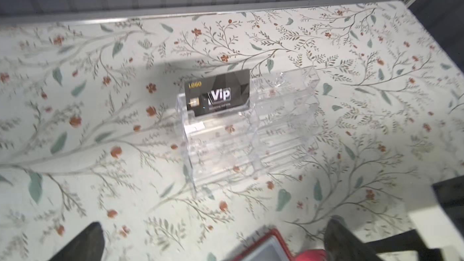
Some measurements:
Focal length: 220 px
* **straight-line distance the red card holder @ <312, 259> to the dark credit card @ <219, 92> (inches):** 9.3
* **the dark credit card len (inches):** 3.3
* **the dark credit card z-depth (inches):** 10.8
* **the dark credit card grasp width (inches):** 1.7
